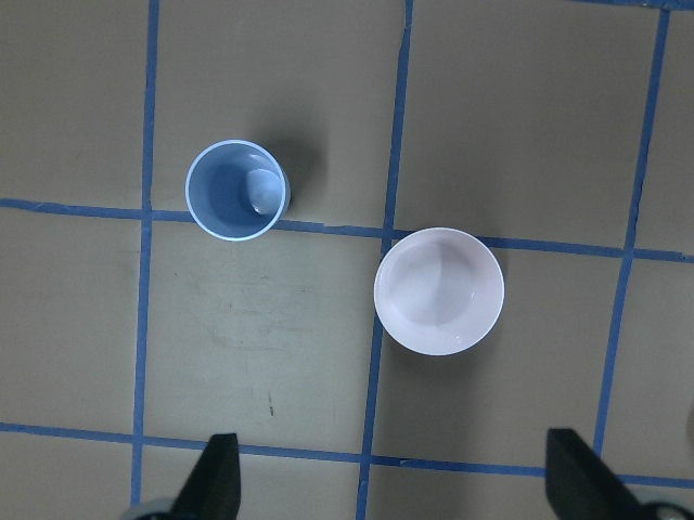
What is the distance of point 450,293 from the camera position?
501 mm

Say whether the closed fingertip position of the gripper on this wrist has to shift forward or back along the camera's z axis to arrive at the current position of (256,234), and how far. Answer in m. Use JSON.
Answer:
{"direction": "forward", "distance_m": 0.235}

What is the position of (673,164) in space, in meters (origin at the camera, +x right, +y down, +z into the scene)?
(0.315, -0.095, 0.487)

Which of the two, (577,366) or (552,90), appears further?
(577,366)

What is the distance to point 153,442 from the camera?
1.731ft

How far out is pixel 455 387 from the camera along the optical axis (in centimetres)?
51.7

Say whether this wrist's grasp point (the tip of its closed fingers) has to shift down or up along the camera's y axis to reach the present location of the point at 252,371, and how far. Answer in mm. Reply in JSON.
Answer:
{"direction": "down", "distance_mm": 55}

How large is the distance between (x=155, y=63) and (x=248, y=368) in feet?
1.027

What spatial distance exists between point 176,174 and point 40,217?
0.470 feet

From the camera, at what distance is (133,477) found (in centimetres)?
53.3

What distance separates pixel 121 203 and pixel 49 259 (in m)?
0.095

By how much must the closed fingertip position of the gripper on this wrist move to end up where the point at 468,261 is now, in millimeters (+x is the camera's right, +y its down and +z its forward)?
(102, -58, 324)

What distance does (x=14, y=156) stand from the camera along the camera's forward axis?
0.492 meters

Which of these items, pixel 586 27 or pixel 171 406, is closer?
pixel 586 27

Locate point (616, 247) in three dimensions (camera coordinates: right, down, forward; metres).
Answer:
(0.264, -0.014, 0.498)

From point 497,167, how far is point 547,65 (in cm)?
10.5

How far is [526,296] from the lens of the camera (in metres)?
0.505

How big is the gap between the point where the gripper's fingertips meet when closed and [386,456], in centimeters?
39.6

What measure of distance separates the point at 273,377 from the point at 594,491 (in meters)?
0.429

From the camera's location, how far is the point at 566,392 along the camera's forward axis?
51.7 centimetres

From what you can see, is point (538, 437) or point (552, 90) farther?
point (538, 437)

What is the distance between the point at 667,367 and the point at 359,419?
32.0 cm

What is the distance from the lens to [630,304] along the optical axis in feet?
1.657

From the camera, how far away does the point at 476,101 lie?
48.2cm

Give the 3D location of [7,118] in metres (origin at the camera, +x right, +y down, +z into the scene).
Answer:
(-0.334, -0.140, 0.487)
